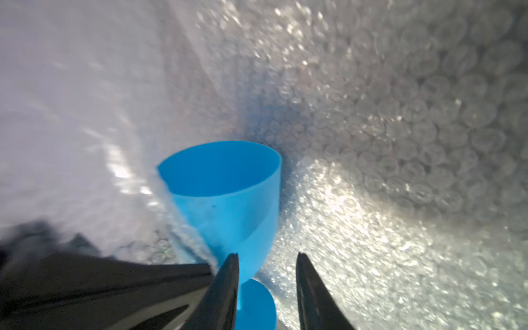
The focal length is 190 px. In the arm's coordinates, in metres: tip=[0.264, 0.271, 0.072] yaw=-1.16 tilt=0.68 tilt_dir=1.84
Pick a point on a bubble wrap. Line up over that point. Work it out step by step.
Bubble wrap: pixel (382, 91)
Where the gripper would land: (318, 207)
Offset right in the picture: about 0.026 m
Offset up in the picture: about 0.078 m
Picture right, in the arm's axes = (cos(yaw), sin(yaw)) = (cos(-1.16), sin(-1.16)) = (0.399, -0.917)
Picture up, in the arm's axes = (-sin(yaw), cos(yaw)) = (0.917, 0.399)
Move = offset right * picture right + offset up * picture up = 0.026 * (0.399, -0.917) + 0.078 * (0.917, 0.399) = (0.082, 0.007) m
Goal = tip + move = (0.264, 0.271) + (0.082, 0.007) = (0.346, 0.278) m
Distance to move = sqrt(0.082^2 + 0.007^2) = 0.082 m
Lined up to begin with (within 0.02 m)? 0.082 >= 0.02, so no
